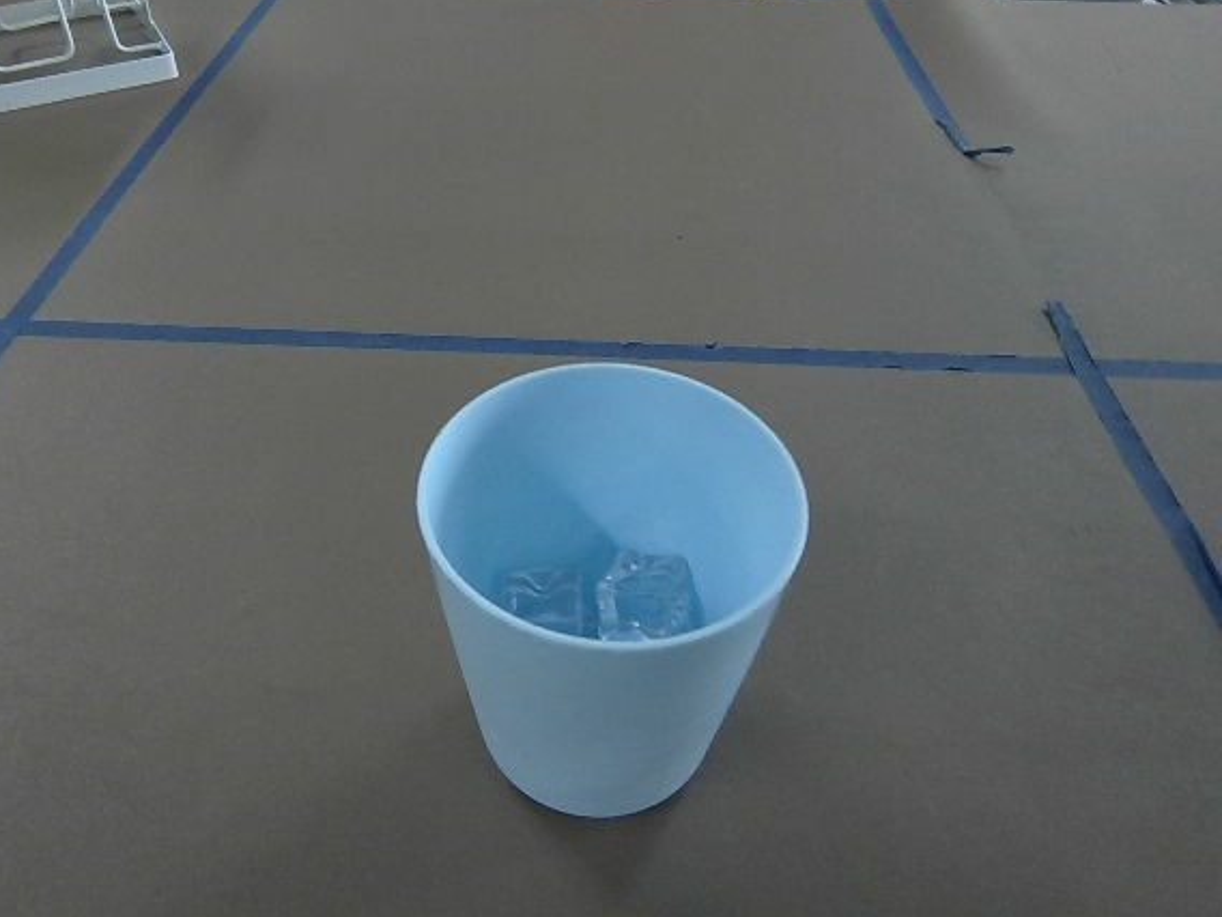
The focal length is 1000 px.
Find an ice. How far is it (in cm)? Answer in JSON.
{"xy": [646, 595], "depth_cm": 24.2}
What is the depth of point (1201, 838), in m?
0.231
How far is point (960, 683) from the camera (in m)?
0.263
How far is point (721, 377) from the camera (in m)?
0.361
